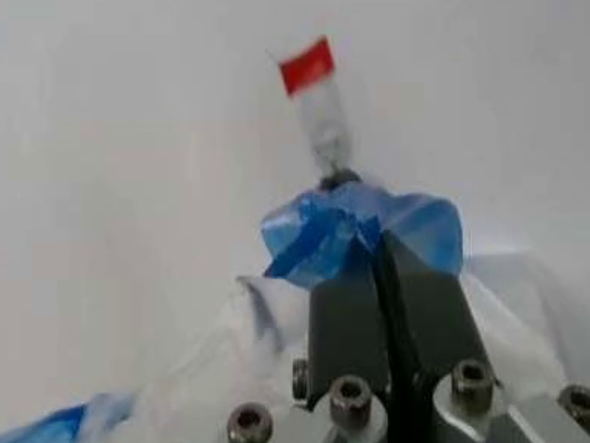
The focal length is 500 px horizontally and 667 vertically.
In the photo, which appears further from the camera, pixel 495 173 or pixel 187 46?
pixel 187 46

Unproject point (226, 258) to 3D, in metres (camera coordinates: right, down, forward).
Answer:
(-0.071, 0.029, 0.522)

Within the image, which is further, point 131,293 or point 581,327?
point 131,293

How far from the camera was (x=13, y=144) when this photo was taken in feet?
2.008

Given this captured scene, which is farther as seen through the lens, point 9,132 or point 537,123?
point 9,132

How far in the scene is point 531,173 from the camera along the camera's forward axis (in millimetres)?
397

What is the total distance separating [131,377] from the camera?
60.3 cm

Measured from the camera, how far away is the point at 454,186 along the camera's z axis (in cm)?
42.1

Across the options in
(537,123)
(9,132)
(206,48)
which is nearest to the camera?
(537,123)

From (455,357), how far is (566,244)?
355mm

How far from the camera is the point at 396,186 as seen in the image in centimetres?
44.1

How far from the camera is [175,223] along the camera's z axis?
1.774 ft

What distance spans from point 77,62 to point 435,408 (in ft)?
1.829

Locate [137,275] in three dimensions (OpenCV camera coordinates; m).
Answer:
(-0.178, 0.046, 0.572)

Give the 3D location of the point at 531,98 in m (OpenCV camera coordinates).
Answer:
(0.187, -0.073, 0.389)

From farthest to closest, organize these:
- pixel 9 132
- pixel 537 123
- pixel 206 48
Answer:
pixel 9 132 → pixel 206 48 → pixel 537 123

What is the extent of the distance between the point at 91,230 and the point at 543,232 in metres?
0.478

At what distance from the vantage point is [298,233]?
0.447ft

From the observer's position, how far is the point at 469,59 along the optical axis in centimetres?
40.3

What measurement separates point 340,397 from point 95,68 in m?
0.532

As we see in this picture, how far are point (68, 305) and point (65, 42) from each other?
0.234m

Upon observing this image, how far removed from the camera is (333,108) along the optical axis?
17.84 inches

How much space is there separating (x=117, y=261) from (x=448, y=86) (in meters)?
0.389
